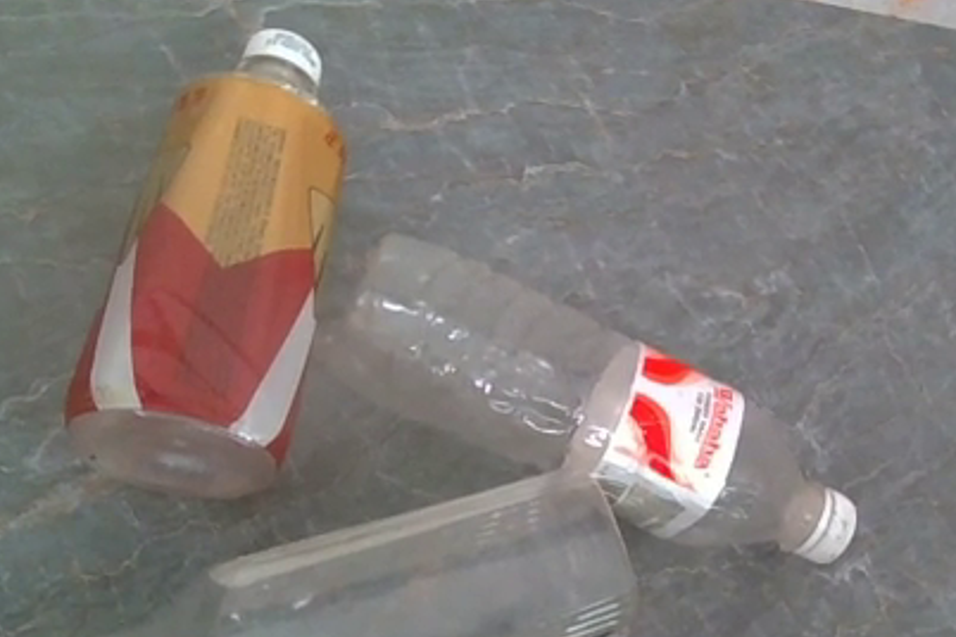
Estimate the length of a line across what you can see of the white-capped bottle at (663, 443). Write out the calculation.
Physical size ≈ 22.2 cm
Edges: (352, 297), (851, 532)
Size in the image = √((851 − 352)² + (532 − 297)²) = 552 px
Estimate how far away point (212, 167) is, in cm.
31.2
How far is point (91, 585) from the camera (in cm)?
30.6
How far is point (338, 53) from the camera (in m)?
0.433
